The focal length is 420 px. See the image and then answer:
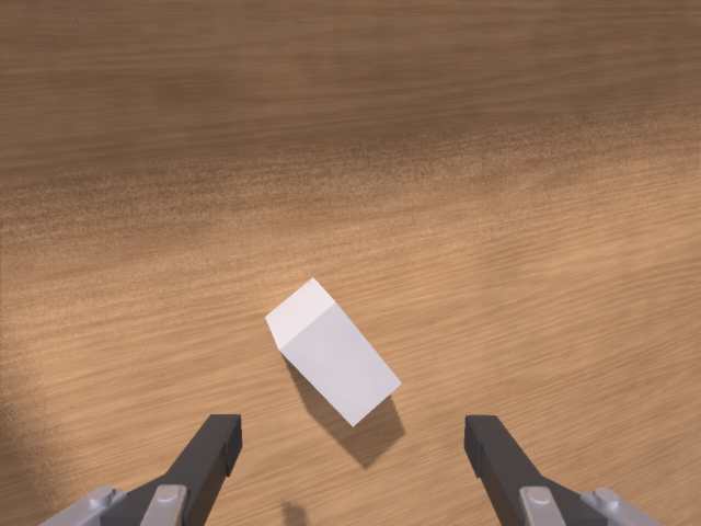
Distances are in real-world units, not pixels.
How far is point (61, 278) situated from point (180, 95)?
0.084m

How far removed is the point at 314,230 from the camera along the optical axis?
0.190 metres

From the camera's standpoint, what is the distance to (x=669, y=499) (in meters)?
0.365

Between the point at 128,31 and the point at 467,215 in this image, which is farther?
the point at 467,215

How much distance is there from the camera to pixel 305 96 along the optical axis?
17.3 centimetres

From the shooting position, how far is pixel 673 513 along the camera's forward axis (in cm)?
37.4

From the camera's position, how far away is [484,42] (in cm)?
19.5

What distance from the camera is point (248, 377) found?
7.76 inches

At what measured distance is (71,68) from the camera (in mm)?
144

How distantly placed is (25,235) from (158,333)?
0.060m

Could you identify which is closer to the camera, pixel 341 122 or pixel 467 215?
pixel 341 122

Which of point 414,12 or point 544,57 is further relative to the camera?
point 544,57

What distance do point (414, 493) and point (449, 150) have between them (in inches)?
8.01

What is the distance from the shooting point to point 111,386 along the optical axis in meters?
0.176

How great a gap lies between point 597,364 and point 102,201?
306mm

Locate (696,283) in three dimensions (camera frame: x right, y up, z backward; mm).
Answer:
(248, -15, -298)

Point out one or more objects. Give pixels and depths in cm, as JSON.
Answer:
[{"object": "block", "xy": [331, 352], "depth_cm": 16.9}]

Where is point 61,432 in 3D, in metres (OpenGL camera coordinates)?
(-0.121, -0.071, -0.174)
